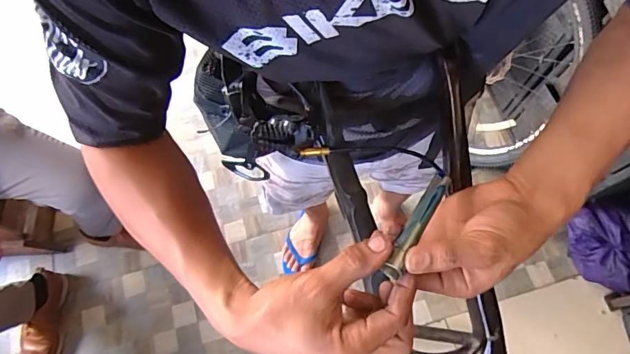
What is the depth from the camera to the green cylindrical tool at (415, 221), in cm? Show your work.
Edges: (442, 176), (387, 278)
Physical span parallel to the image plane ≈ 9.1 cm
Apparent span = √((442 − 387)² + (278 − 176)²) = 116 px
Focal length ≈ 440 px
Depth = focal length × physical span ÷ apparent span = 440 × 9.1 ÷ 116 = 34.5 cm
